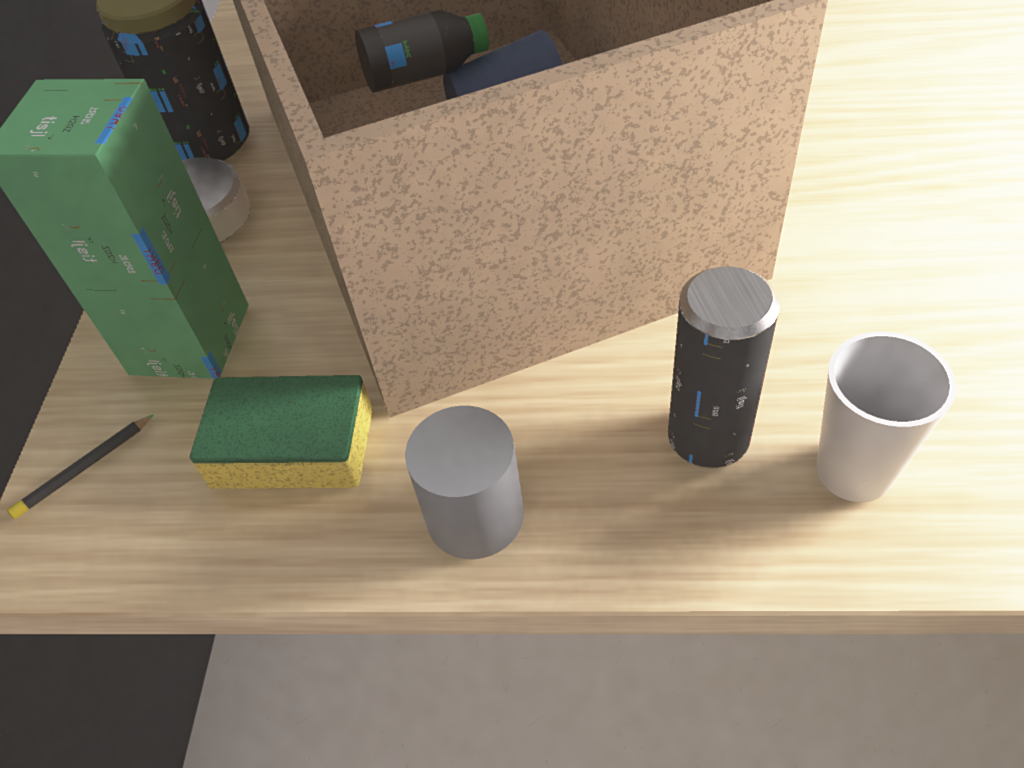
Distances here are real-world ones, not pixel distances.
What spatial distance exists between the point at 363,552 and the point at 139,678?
34.96 inches

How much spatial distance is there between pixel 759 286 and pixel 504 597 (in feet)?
0.757

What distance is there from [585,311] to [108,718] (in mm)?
951

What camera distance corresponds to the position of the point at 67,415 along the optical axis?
0.648 meters

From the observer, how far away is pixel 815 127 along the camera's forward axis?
77.4 cm

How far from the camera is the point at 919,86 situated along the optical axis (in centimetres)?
79.6

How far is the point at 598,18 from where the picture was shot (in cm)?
77.6

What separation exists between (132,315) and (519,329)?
262 millimetres

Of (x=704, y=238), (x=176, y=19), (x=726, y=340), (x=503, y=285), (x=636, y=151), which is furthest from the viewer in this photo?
(x=176, y=19)

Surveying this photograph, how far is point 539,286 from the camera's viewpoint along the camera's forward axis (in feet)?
1.905

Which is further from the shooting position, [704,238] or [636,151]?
[704,238]

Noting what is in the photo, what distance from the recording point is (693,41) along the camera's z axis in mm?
484

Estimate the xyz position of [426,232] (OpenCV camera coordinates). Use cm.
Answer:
(-4.9, -8.6, 51.2)

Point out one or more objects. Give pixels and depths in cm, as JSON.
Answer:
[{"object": "sponge", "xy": [283, 432], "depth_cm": 57.4}, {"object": "cylinder", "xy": [466, 481], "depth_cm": 49.7}]

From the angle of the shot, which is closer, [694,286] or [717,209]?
[694,286]

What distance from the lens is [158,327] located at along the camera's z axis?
615 mm

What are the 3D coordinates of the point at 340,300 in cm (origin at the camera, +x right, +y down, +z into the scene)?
(-13.2, -6.4, 69.5)

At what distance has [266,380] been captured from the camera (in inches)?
23.72
